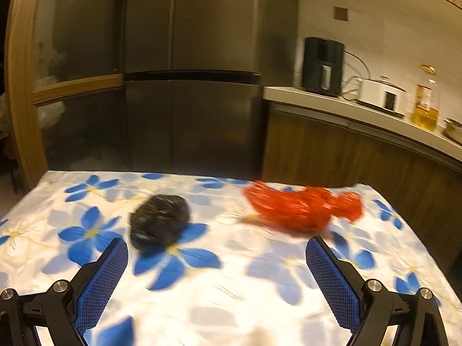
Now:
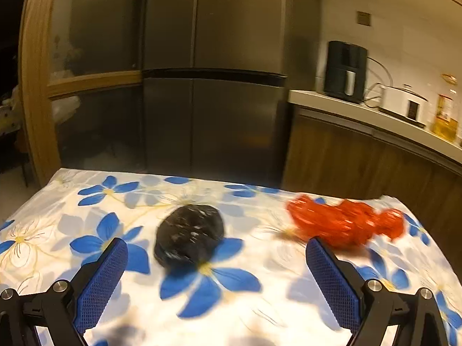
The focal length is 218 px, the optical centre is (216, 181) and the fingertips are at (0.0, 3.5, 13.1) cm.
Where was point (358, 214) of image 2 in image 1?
[315, 198]
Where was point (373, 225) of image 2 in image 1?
[329, 208]
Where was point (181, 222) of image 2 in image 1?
[150, 209]
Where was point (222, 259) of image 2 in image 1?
[188, 241]
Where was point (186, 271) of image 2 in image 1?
[156, 252]
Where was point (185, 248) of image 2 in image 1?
[151, 229]
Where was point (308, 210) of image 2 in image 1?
[264, 195]
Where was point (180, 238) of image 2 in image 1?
[146, 220]
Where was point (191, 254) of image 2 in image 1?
[158, 235]
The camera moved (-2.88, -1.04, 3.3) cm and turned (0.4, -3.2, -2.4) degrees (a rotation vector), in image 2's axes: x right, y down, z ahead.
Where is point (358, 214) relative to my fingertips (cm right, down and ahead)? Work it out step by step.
Same point in image 1: (315, 198)
Lens distortion: too large to triangulate
Depth ≈ 21.8 cm
Right of the camera ≈ 16.9 cm
Down from the camera ≈ 4.0 cm
From the fingertips = (right, down, depth) - fingertips = (16.9, 4.0, 21.8) - (0.0, 3.5, 13.1) = (16.9, 0.5, 8.7) cm
Between the fingers? no
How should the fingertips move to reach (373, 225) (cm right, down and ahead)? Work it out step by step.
Same point in image 1: (329, 208)
Lens distortion: too large to triangulate
Depth ≈ 19.9 cm
Right of the camera ≈ 18.0 cm
Down from the camera ≈ 5.1 cm
From the fingertips = (right, down, depth) - fingertips = (18.0, 5.1, 19.9) - (0.0, 3.5, 13.1) = (18.0, 1.6, 6.8) cm
Between the fingers? no
